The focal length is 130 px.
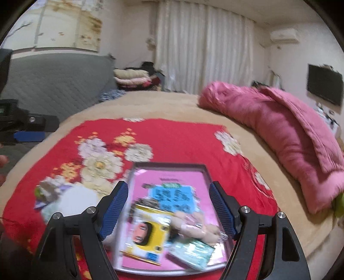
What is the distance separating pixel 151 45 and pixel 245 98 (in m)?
2.428

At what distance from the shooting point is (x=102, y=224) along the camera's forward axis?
0.062 metres

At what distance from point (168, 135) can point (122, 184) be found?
0.506 meters

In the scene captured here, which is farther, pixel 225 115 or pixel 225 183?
pixel 225 115

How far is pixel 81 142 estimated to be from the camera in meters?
0.517

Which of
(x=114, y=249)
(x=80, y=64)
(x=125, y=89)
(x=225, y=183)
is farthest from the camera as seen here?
(x=125, y=89)

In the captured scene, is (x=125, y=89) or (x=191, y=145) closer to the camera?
(x=191, y=145)

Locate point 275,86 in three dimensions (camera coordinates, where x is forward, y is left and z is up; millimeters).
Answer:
(2273, -2673, 1537)

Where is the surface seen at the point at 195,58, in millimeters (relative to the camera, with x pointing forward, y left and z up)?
(2277, -533, 1839)

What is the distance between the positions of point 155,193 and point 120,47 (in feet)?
9.842

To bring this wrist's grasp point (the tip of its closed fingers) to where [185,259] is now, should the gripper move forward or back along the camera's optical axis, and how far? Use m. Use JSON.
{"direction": "forward", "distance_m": 0.037}

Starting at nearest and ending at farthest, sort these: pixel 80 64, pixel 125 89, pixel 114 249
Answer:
pixel 114 249, pixel 80 64, pixel 125 89

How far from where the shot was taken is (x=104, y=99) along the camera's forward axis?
1.267 metres

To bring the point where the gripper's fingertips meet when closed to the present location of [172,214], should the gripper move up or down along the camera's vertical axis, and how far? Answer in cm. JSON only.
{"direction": "down", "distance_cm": 9.8}

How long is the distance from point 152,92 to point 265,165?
1512 mm

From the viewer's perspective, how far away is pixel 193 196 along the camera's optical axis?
32.5 cm

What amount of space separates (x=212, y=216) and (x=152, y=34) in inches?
122.26

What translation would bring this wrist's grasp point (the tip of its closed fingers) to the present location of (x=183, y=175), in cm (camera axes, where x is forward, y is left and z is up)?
(26.0, -4.1, -4.9)

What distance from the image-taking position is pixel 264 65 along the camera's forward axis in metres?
2.193

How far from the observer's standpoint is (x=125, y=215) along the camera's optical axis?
0.259 metres

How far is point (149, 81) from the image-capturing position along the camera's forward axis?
5.894 feet

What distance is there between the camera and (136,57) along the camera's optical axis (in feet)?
7.391

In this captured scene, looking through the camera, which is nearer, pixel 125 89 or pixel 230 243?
pixel 230 243

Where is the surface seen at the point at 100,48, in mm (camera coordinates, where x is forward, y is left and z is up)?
(1359, 1034, 1472)

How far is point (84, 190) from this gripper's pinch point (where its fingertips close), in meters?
0.158

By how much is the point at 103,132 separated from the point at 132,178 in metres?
0.369

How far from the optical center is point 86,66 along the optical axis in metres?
0.964
